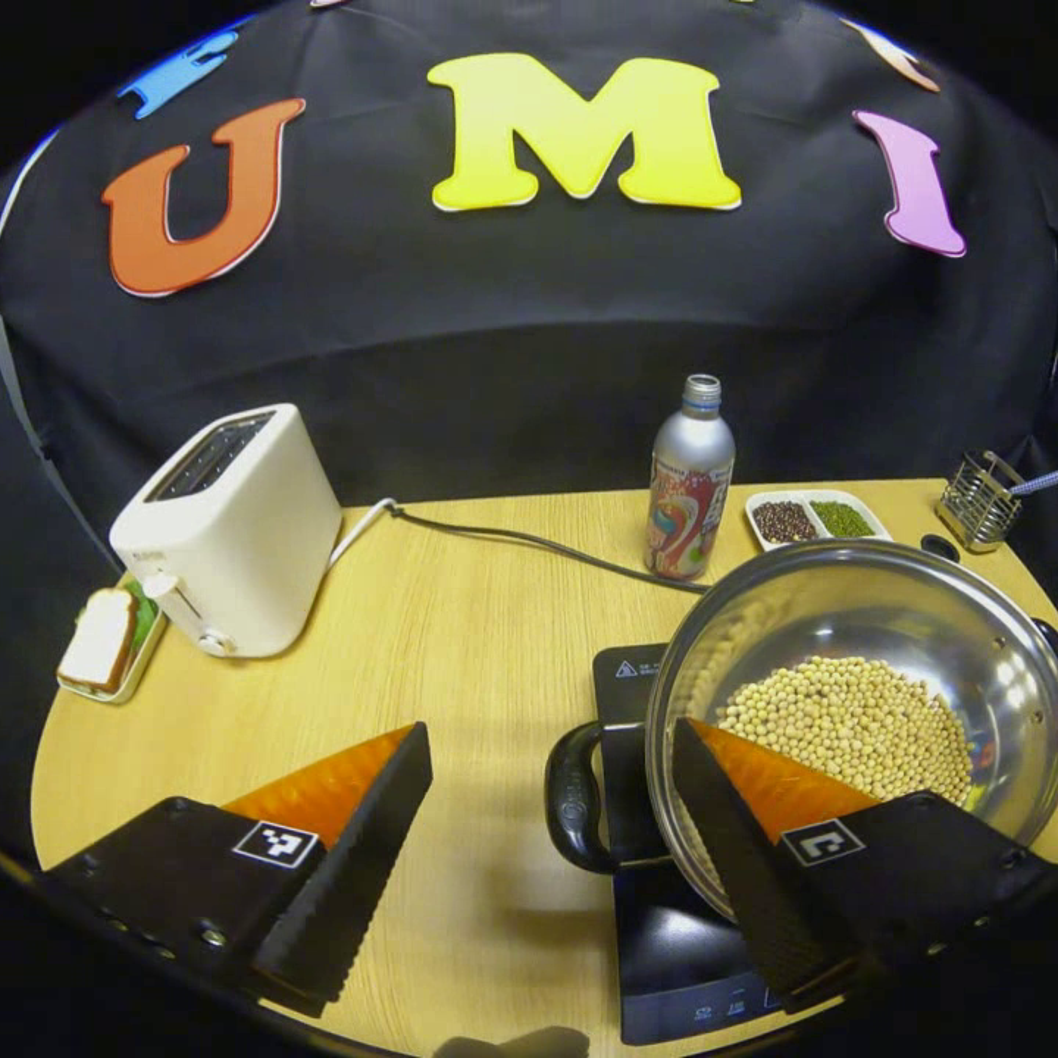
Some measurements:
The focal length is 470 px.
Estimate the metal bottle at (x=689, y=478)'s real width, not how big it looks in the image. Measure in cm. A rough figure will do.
6 cm
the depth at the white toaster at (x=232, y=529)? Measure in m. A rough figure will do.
0.27 m
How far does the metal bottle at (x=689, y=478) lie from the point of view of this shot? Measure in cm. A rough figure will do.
31 cm
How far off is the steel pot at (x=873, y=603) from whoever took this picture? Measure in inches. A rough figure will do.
9 in
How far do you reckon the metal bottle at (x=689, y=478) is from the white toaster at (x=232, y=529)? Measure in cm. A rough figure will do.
32 cm
